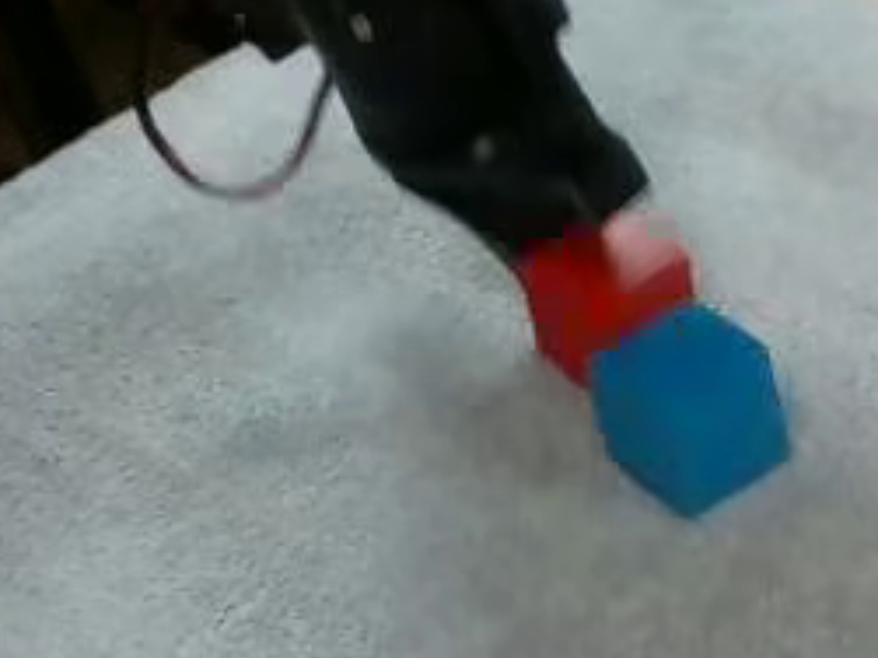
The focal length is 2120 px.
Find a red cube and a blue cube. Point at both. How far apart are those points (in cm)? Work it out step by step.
Red cube: pixel (599, 285), depth ≈ 62.4 cm
Blue cube: pixel (694, 425), depth ≈ 59.1 cm
Gap in the image plane ≈ 4.9 cm
Depth gap = 62.4 - 59.1 = 3.3 cm
Distance = sqrt(gap in the image plane^2 + depth gap^2) = sqrt(4.9^2 + 3.3^2) = 5.9 cm
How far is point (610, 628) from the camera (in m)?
0.58
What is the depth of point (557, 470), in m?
0.64
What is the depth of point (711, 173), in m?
0.74
